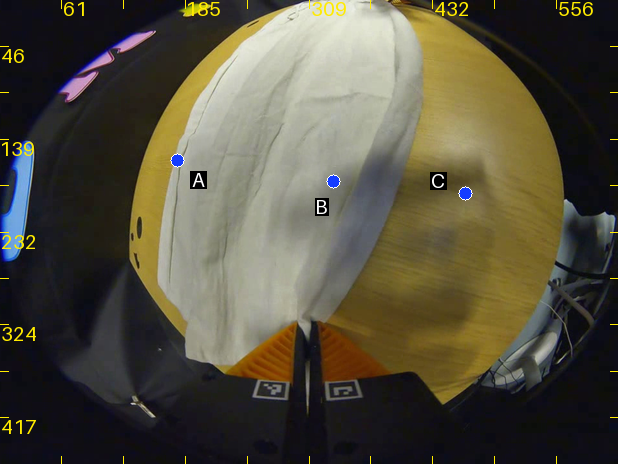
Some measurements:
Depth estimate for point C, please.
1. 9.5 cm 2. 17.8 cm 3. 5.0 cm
1.
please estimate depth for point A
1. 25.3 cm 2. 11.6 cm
1.
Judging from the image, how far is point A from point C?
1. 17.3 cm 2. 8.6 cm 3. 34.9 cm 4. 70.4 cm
3.
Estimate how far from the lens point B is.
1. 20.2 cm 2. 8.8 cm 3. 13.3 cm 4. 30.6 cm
3.
